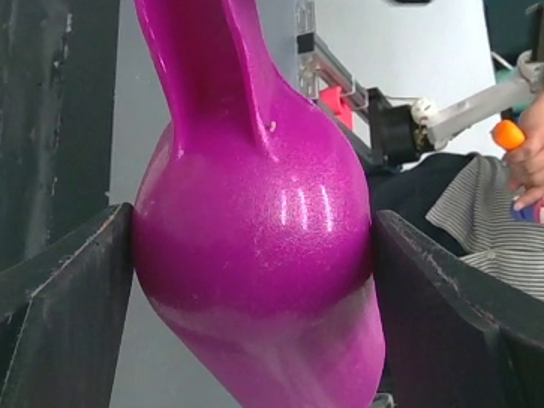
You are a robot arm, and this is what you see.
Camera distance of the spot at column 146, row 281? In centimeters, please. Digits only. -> 13.7
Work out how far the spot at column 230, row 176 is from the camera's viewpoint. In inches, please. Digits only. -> 4.8
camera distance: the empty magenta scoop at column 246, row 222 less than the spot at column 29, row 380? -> no
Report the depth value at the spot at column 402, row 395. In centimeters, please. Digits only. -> 12.1
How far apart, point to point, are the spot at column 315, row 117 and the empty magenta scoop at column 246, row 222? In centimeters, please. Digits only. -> 3.2
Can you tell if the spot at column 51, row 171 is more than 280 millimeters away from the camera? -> yes
